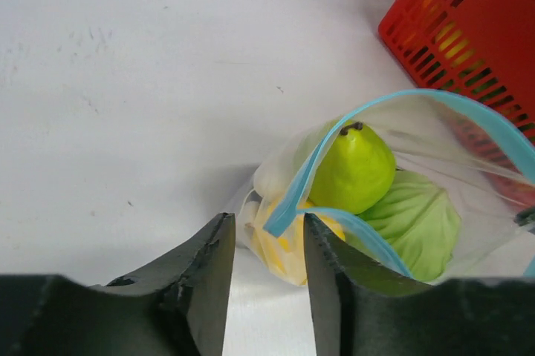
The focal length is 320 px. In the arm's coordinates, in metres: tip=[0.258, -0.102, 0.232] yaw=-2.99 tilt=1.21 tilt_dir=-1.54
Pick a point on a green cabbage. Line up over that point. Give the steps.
Green cabbage: at (417, 222)
Where the gripper would land: (206, 258)
Error right in the picture ≈ 0.147 m
Error up in the picture ≈ 0.020 m
Picture right, in the arm's axes = (cos(yaw), sin(yaw)) = (cos(-2.99), sin(-2.99)) = (-0.989, -0.151)
Picture up, in the arm's axes = (-sin(yaw), cos(yaw)) = (0.151, -0.989)
Move = error right × picture right + error up × picture up = 0.147 × (-0.989, -0.151) + 0.020 × (0.151, -0.989) = (-0.142, -0.042) m
New position = tip + move = (0.258, -0.102) + (-0.142, -0.042) = (0.116, -0.144) m
Length of the move = √((-0.142)² + (-0.042)²) = 0.148 m
Lined up before moving (within 0.02 m)? 0.148 ≥ 0.02, so no
